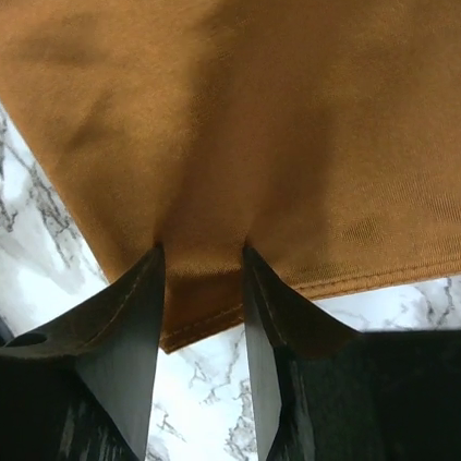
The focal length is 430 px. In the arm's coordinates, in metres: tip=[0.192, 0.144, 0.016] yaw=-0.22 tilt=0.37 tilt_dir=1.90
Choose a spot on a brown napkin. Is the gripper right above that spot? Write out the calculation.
Brown napkin: pixel (341, 104)
Spot straight below the gripper: (202, 258)
Gap right in the image ≈ 0.040 m
Gap up in the image ≈ 0.057 m
Image right, in the arm's axes = (cos(yaw), sin(yaw)) = (cos(-0.22), sin(-0.22)) = (0.976, -0.218)
Image up, in the arm's axes = (-sin(yaw), cos(yaw)) = (0.218, 0.976)
Move = gap right × image right + gap up × image up = 0.040 × (0.976, -0.218) + 0.057 × (0.218, 0.976) = (0.051, 0.047) m
Target = tip + move = (0.192, 0.144) + (0.051, 0.047) = (0.243, 0.191) m
Distance to move = √(0.051² + 0.047²) = 0.069 m
Lined up (within 0.02 m)? 0.069 ≥ 0.02, so no
